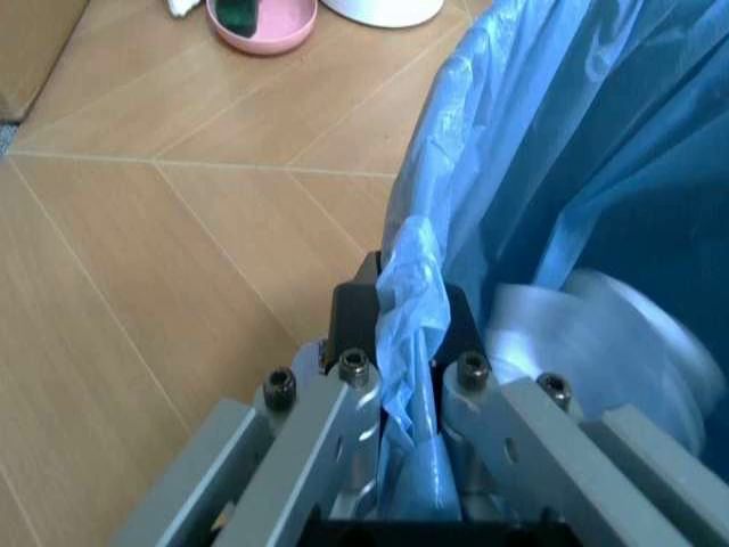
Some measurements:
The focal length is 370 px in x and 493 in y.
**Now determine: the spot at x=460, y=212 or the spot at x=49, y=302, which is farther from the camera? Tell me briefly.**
The spot at x=49, y=302 is farther.

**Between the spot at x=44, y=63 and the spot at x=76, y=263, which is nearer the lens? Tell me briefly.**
The spot at x=76, y=263 is closest.

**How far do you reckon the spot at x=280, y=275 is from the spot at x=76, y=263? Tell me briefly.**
Straight line: 0.259m.

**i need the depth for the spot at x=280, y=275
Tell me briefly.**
Looks like 0.503m.

